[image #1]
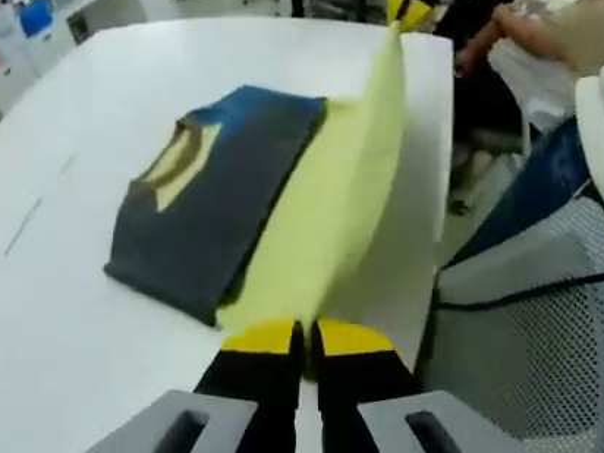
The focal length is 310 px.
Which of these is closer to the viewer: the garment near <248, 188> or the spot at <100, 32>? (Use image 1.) garment near <248, 188>
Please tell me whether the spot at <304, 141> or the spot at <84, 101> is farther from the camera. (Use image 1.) spot at <84, 101>
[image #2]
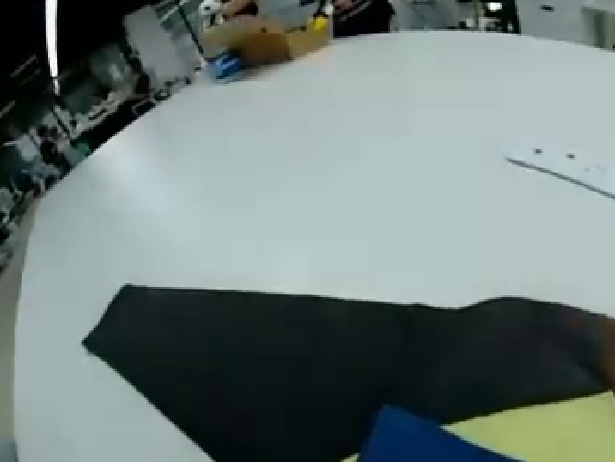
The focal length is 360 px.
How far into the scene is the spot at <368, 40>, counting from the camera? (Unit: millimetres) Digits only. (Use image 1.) 521
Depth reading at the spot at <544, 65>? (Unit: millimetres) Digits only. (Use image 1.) 613
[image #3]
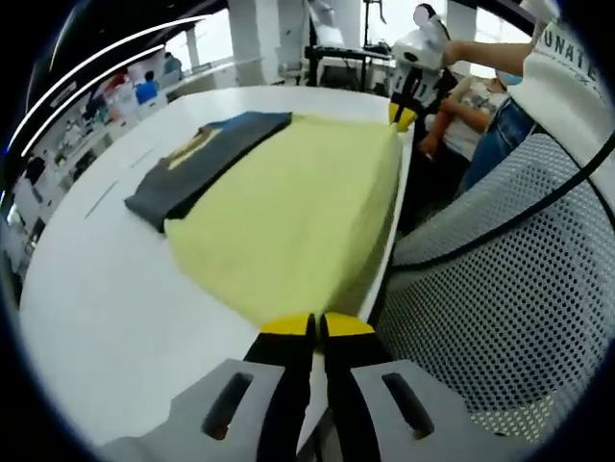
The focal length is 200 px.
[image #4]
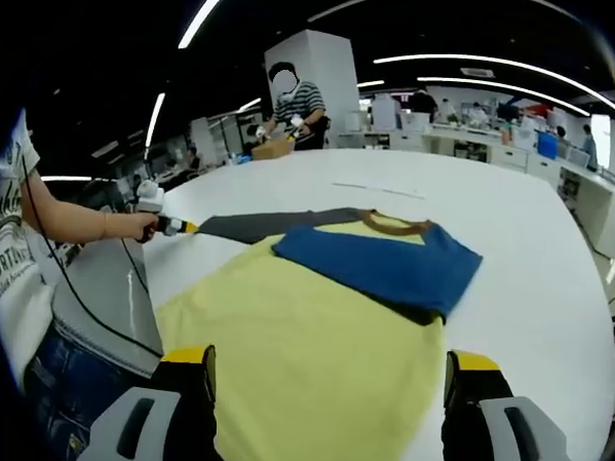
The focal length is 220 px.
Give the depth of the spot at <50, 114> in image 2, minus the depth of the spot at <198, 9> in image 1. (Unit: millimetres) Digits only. 1216
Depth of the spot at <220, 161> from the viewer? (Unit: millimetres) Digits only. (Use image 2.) 557
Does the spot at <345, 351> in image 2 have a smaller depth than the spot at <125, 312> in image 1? Yes.
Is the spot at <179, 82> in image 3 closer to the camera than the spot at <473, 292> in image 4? No.
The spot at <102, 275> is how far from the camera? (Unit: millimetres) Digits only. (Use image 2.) 430
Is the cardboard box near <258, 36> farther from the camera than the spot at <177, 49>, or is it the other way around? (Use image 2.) spot at <177, 49>
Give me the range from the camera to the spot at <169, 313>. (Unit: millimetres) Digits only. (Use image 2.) 311
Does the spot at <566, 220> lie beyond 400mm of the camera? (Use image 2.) No.
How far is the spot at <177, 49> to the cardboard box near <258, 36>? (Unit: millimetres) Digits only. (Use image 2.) 4626
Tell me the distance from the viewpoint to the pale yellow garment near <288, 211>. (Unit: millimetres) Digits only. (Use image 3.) 216
